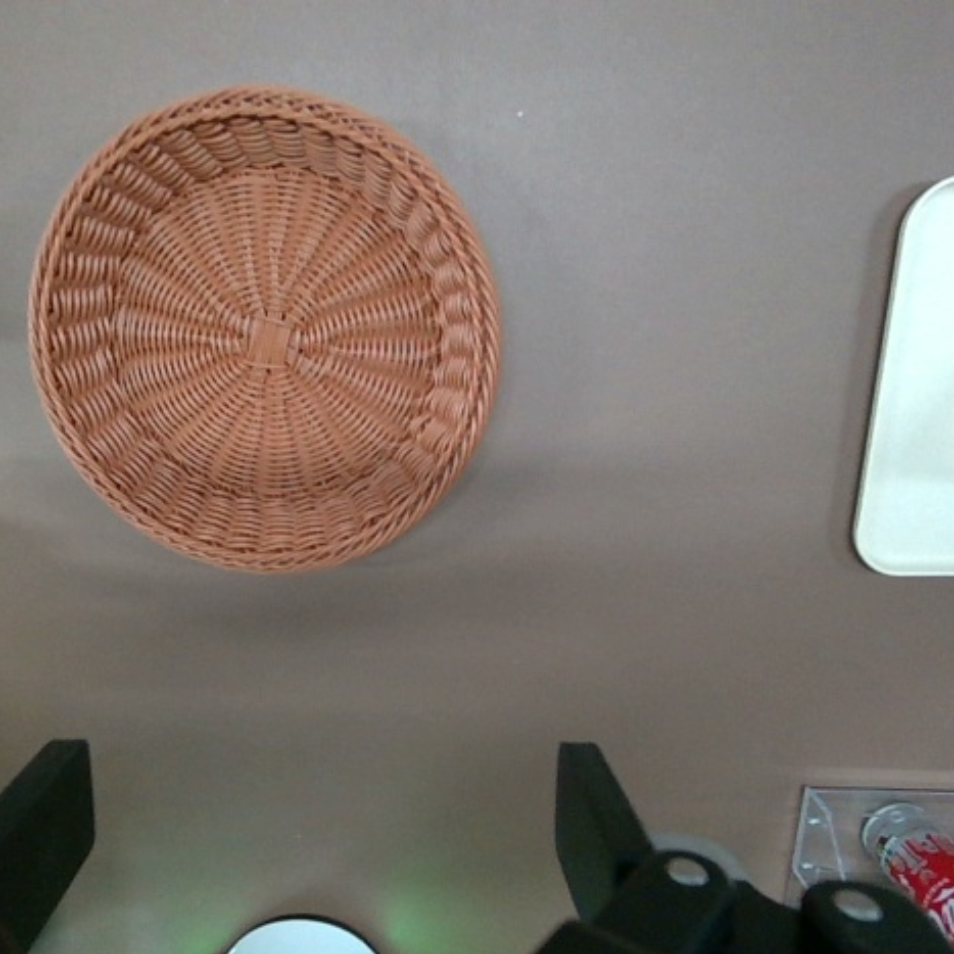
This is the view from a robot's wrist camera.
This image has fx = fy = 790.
Q: how far left right up down to get on the basket at x=266, y=329
I need it in inches.
A: Left 2.7 inches and up 4.1 inches.
